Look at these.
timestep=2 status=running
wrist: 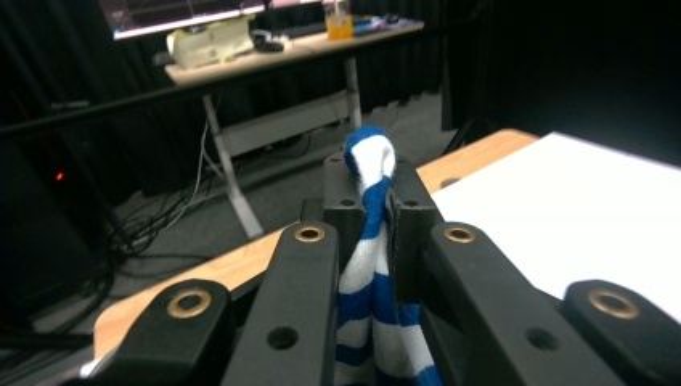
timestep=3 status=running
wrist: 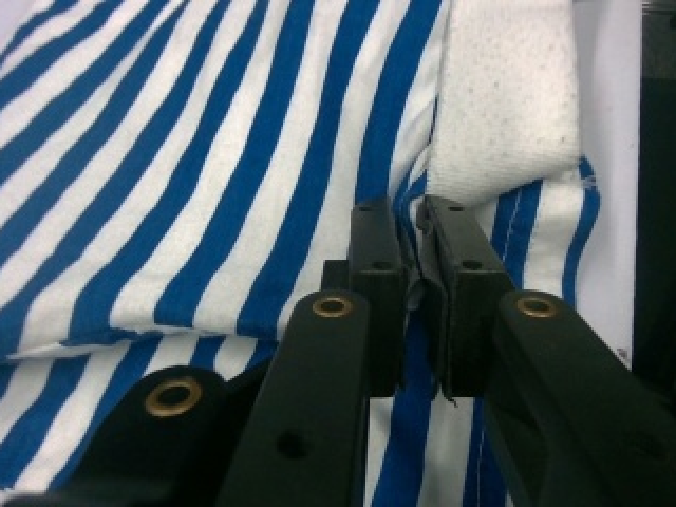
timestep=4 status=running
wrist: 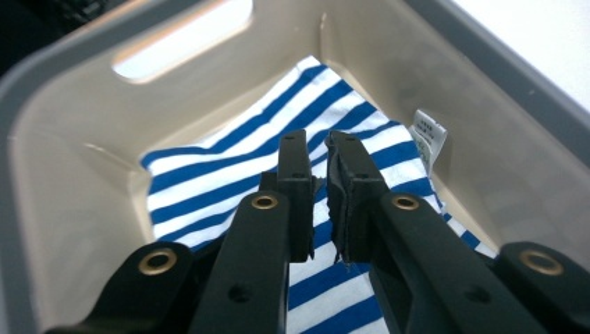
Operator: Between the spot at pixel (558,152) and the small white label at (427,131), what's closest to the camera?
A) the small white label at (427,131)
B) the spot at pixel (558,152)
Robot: B)
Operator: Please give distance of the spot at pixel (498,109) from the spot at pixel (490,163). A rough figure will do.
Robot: 1 inch
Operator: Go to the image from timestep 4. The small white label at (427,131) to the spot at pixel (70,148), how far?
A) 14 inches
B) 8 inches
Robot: B)
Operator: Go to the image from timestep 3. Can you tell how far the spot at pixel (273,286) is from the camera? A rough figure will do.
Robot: 4 inches
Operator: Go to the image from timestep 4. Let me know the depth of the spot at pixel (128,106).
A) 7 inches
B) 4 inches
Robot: A)
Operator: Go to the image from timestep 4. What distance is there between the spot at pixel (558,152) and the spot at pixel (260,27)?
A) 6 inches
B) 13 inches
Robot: A)
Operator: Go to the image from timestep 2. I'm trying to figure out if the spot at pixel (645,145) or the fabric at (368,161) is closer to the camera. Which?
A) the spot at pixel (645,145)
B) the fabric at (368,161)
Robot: B)
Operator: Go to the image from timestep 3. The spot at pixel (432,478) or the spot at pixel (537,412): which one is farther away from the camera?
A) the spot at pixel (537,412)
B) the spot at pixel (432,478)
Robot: B)
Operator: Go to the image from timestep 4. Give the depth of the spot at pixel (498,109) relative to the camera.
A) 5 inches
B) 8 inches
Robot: A)
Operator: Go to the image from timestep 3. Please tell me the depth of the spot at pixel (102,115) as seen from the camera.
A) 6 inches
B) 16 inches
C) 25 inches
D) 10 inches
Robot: A)
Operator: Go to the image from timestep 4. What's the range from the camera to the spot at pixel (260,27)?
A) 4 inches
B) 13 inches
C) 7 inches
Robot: C)
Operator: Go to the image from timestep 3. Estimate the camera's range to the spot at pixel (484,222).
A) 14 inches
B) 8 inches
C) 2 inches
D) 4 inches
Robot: D)
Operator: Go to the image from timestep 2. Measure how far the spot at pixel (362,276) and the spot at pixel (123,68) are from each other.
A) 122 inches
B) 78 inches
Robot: B)
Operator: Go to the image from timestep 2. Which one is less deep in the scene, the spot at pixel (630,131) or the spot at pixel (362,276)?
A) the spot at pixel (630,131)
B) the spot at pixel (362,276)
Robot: B)
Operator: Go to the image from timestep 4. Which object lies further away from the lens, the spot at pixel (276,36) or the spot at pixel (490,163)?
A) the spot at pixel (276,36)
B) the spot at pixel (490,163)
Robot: A)
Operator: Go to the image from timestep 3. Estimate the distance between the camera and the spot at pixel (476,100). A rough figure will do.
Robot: 4 inches
